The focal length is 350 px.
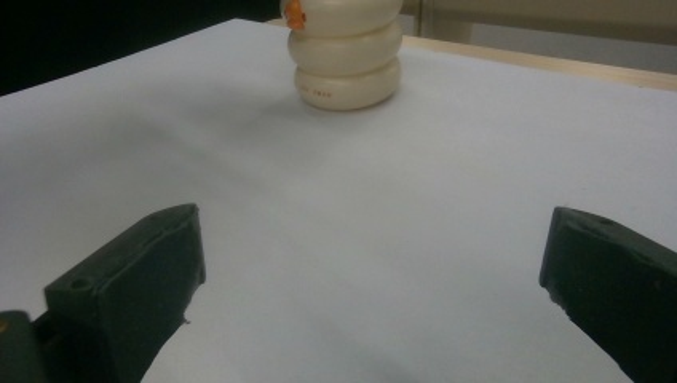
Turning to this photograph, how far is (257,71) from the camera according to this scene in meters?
0.415

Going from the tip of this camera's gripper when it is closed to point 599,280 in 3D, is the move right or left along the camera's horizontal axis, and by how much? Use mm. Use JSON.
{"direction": "right", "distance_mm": 47}

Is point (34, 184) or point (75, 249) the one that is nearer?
point (75, 249)

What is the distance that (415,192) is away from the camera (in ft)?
0.763

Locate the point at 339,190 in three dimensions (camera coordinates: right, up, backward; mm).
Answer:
(1, 0, -240)

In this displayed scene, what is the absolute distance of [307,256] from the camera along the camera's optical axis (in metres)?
0.199

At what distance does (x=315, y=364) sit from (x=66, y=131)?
343 mm

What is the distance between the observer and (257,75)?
0.404 meters

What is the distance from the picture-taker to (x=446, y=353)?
0.152m

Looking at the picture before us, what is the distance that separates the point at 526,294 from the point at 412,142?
14.2 cm

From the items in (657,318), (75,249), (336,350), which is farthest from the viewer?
(75,249)

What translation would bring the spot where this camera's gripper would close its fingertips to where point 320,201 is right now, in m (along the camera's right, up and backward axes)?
(-0.021, -0.001, -0.121)

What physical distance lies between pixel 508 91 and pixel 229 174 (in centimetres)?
26.5

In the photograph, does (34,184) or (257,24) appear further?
(257,24)

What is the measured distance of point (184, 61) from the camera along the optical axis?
458 mm

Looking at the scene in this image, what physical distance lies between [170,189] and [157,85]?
0.695 ft

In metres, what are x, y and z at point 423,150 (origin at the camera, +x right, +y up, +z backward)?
(0.066, 0.031, -0.267)

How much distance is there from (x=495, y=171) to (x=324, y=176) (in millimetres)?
120

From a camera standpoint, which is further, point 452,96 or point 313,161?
point 452,96

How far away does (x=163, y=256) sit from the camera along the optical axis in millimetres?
69

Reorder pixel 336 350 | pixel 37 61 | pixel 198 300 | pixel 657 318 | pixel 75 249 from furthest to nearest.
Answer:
pixel 37 61 > pixel 75 249 > pixel 198 300 > pixel 336 350 > pixel 657 318

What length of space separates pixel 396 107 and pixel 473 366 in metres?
0.230

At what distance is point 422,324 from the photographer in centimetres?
16.3

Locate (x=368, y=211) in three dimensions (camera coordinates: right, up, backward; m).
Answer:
(0.019, -0.013, -0.223)

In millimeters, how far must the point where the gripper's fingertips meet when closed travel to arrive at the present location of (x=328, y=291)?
83

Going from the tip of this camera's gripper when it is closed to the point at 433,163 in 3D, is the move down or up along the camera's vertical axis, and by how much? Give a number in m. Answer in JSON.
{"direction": "up", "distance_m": 0.027}

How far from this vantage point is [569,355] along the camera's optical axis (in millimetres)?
147
